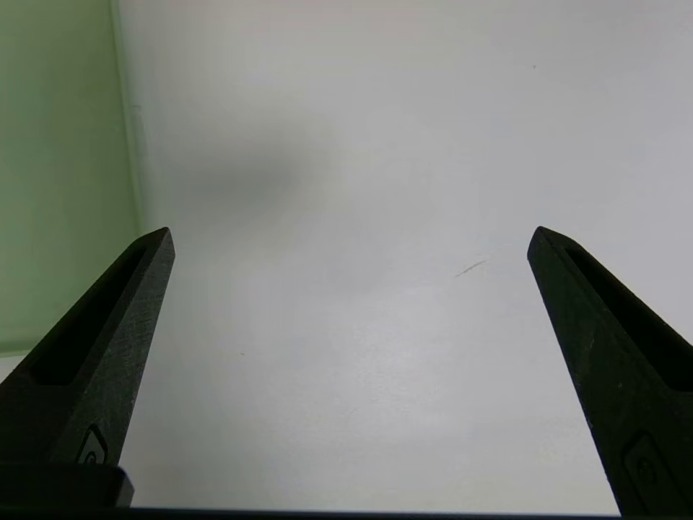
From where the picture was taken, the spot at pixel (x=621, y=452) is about 8.5 cm away.
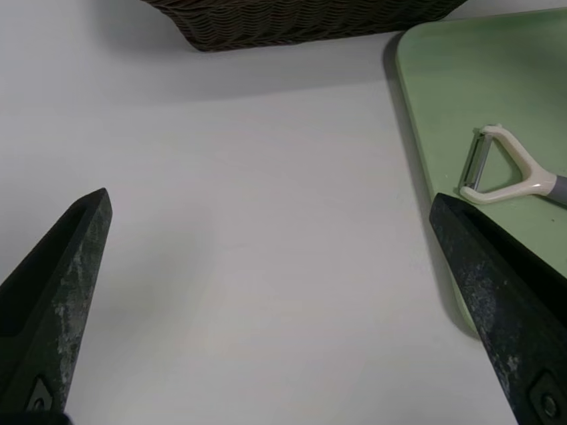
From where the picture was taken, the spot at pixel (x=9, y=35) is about 37.9 cm away.
